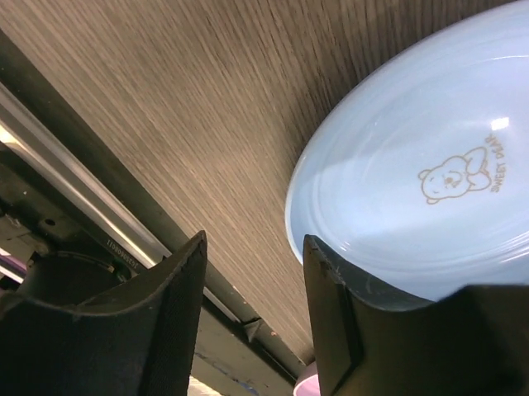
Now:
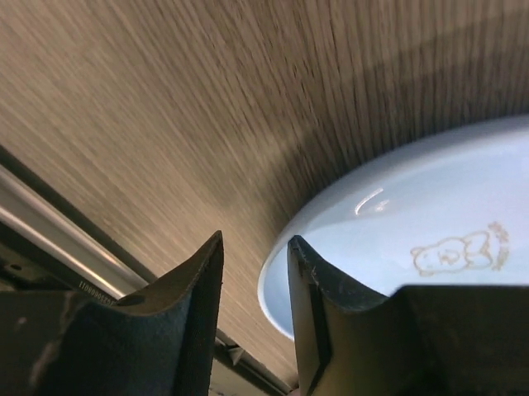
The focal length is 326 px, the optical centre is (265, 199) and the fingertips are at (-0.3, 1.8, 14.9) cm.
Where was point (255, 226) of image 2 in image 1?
[276, 158]
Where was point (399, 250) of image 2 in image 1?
[408, 177]
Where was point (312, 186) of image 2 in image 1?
[328, 107]
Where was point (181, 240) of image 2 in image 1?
[207, 182]
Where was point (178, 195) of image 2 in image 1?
[209, 129]
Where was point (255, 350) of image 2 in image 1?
[273, 318]
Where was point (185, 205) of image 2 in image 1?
[214, 141]
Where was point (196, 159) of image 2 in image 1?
[227, 88]
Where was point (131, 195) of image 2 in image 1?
[165, 133]
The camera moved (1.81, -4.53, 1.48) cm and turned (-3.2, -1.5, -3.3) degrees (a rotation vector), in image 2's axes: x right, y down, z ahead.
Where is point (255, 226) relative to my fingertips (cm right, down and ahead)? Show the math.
Same point in image 1: (276, 158)
Lens distortion: small
Corrected for the turn = (276, 158) rotated by (3.2, 1.5, 3.3) degrees = (288, 140)
Disparity in y = 140 - 226 = -86 px
Pixels from centre = 140 - 199 = -59 px
Depth = (focal length * move down - pixels from centre * move ahead) / disparity = (326 * (-4.53) - (-59) * 1.48) / (-86) = (-1476.78 - (-87.32)) / (-86) = -1389.46 / (-86) = 16.2 cm
Right of the camera = (x - centre x) * depth / focal length = (255 - 265) * 16.2 / 326 = -0.5 cm
Down from the camera = (y - centre y) * depth / focal length = (226 - 199) * 16.2 / 326 = 1.3 cm
From the fingertips = (right, down, depth) - fingertips = (-0.5, 1.3, 16.2) - (-0.3, 1.8, 14.9) = (-0.2, -0.5, 1.3) cm
Would the fingertips close on that exact spot? maybe
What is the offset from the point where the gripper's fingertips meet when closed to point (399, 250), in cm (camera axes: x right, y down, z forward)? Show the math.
Same point in image 1: (408, 177)
Lens distortion: small
Corrected for the turn = (408, 177) rotated by (3.2, 1.5, 3.3) degrees = (421, 167)
Disparity in y = 167 - 250 = -83 px
Pixels from centre = 167 - 199 = -32 px
Depth = (focal length * move down - pixels from centre * move ahead) / disparity = (326 * (-4.53) - (-32) * 1.48) / (-83) = (-1476.78 - (-47.36)) / (-83) = -1429.42 / (-83) = 17.2 cm
Right of the camera = (x - centre x) * depth / focal length = (399 - 265) * 17.2 / 326 = 7.1 cm
Down from the camera = (y - centre y) * depth / focal length = (250 - 199) * 17.2 / 326 = 2.7 cm
From the fingertips = (right, down, depth) - fingertips = (7.1, 2.7, 17.2) - (-0.3, 1.8, 14.9) = (7.4, 0.9, 2.3) cm
Would the fingertips close on that exact spot? no
